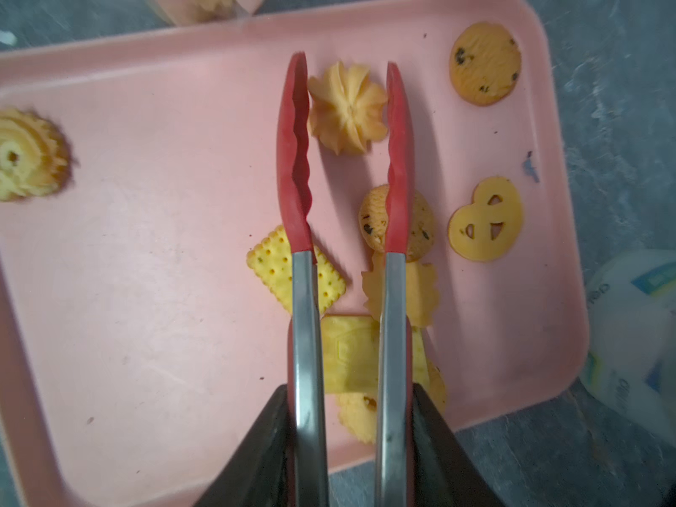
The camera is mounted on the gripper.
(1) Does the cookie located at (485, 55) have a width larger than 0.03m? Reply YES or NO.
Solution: YES
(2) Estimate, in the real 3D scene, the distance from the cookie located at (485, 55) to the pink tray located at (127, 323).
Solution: 0.235m
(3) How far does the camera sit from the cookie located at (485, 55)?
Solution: 0.159m
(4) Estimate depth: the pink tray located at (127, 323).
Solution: 0.146m
